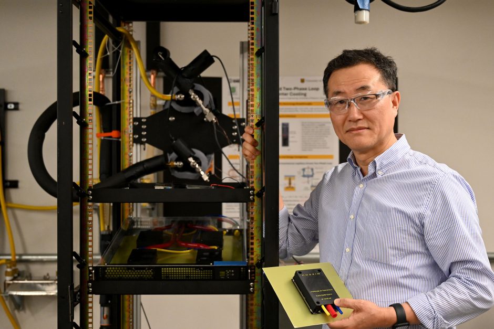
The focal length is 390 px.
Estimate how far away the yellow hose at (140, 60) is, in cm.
148.3
